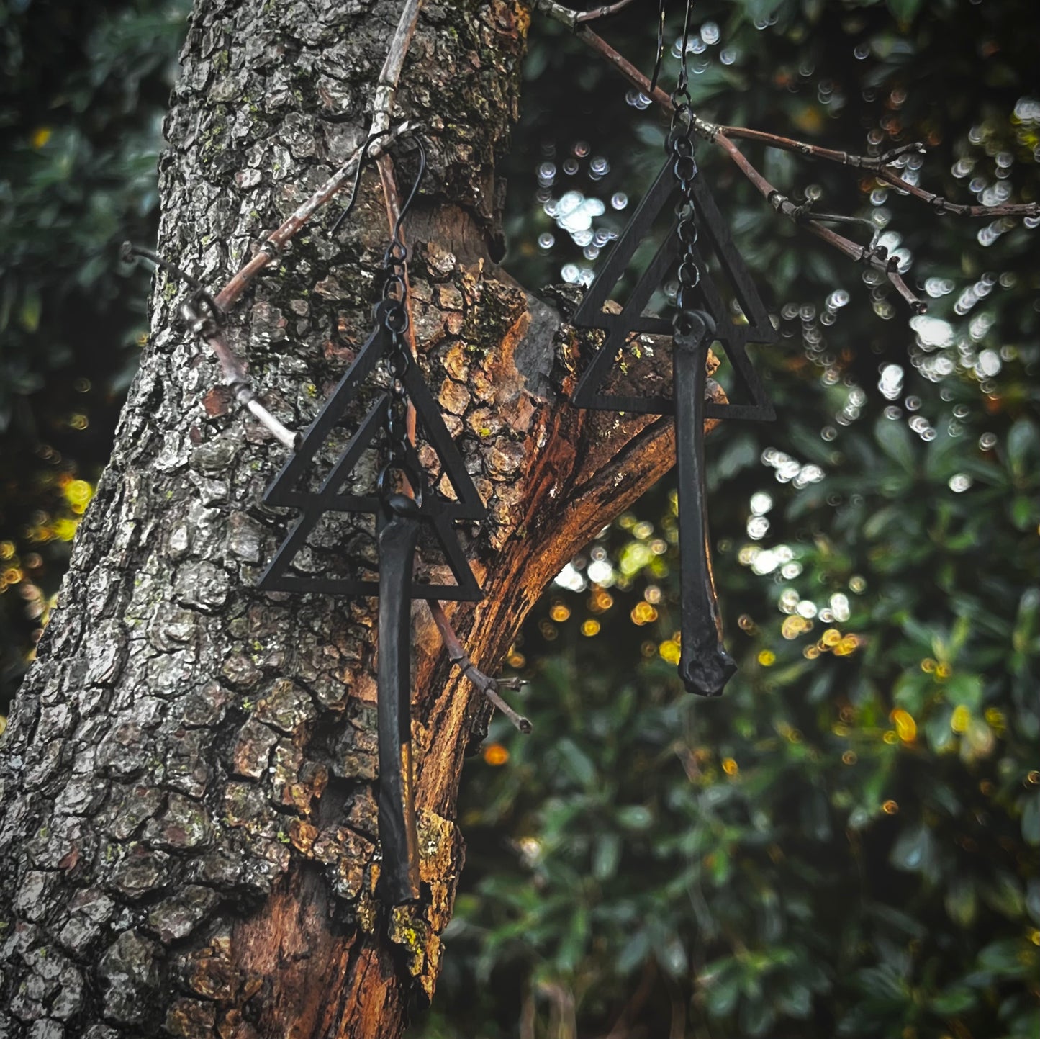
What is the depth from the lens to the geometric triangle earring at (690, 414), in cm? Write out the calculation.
Edge pixels: (703, 179), (683, 681)
Physical size parallel to the image plane: about 6.6 cm
Size in the image = sqrt((703 - 683)^2 + (681 - 179)^2) = 502 px
Focal length: about 3760 px
Depth = focal length * physical size / size in the image = 3760 * 6.6 / 502 = 49.4 cm
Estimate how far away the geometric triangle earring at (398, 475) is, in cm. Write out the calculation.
Edge pixels: (417, 137), (378, 827)
Physical size parallel to the image plane: about 8.8 cm
Size in the image = sqrt((417 - 378)^2 + (827 - 137)^2) = 691 px
Depth = focal length * physical size / size in the image = 3760 * 8.8 / 691 = 47.9 cm
